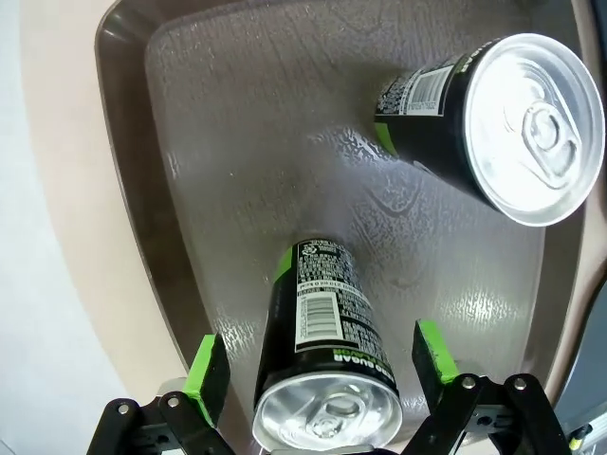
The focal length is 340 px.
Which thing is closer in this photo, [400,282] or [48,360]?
[400,282]

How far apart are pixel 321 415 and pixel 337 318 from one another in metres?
0.036

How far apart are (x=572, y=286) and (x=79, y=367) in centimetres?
42.2

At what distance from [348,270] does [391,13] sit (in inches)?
5.69

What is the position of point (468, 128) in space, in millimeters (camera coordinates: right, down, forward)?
(36, -27, 70)

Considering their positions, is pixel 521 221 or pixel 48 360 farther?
pixel 48 360

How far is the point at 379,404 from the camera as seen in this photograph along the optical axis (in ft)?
0.342

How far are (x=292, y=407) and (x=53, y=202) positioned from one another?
216 millimetres

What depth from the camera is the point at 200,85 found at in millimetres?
170

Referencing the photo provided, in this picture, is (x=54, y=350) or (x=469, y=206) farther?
(x=54, y=350)

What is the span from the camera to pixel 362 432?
110 millimetres

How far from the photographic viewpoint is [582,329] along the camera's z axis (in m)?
0.250

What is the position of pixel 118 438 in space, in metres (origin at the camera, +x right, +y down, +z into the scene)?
(-0.052, 0.052, 0.072)

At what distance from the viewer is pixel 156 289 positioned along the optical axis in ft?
0.625

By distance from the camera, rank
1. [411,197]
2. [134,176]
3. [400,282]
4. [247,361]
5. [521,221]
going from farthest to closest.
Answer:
[247,361] → [400,282] → [411,197] → [134,176] → [521,221]

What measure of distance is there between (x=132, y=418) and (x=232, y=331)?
0.497 ft

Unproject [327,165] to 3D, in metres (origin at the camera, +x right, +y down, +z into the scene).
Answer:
(0.010, -0.045, 0.190)

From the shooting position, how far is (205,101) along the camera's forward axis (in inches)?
6.83

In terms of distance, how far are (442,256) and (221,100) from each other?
16.6 centimetres

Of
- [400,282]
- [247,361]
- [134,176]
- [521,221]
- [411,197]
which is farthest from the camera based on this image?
[247,361]

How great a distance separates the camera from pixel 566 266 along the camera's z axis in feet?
0.662

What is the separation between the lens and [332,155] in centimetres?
18.8

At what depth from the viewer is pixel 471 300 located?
0.227 meters
